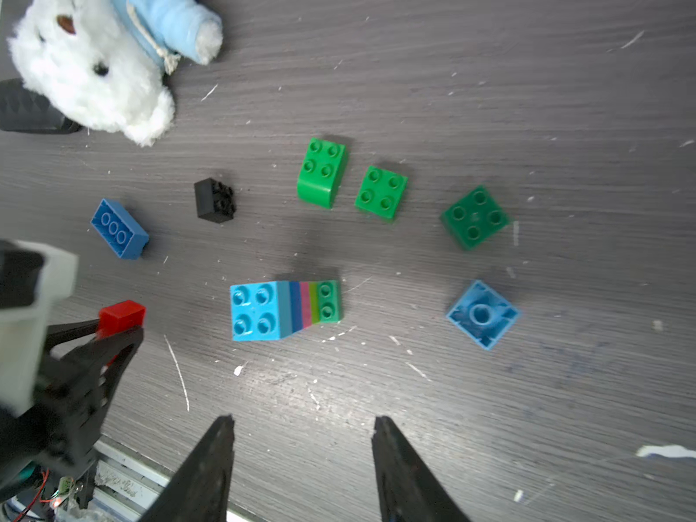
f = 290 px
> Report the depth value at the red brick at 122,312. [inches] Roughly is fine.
9
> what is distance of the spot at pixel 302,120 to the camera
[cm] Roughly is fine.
27
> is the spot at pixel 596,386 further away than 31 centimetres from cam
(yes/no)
No
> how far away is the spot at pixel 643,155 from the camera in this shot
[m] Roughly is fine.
0.22
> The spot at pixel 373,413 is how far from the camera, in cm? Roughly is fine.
24
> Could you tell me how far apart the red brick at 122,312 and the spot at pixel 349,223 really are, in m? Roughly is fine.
0.21
